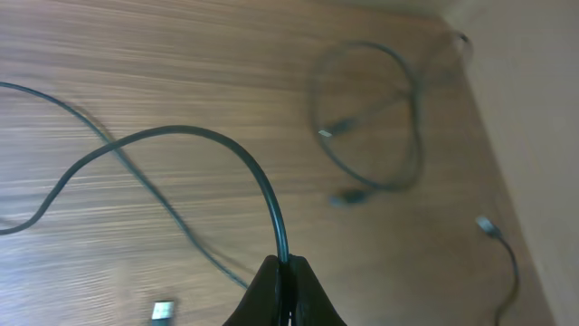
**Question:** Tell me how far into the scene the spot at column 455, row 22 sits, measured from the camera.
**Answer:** 18.2 inches

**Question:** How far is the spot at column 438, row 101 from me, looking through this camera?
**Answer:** 16.5 inches

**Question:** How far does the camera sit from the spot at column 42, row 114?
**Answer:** 9.5 inches

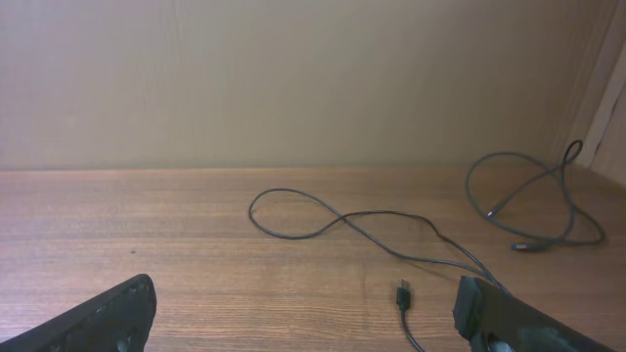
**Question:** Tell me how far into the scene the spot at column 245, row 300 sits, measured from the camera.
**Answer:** 13.0 inches

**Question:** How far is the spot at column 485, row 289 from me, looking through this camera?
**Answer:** 3.3 inches

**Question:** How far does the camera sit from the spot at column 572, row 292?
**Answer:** 13.0 inches

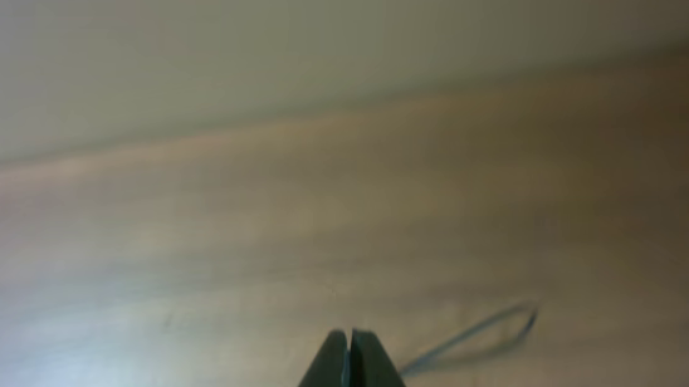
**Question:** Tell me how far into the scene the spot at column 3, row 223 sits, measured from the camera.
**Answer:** 20.4 inches

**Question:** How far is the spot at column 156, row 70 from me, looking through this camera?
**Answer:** 18.8 inches

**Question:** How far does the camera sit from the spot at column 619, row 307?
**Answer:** 14.4 inches

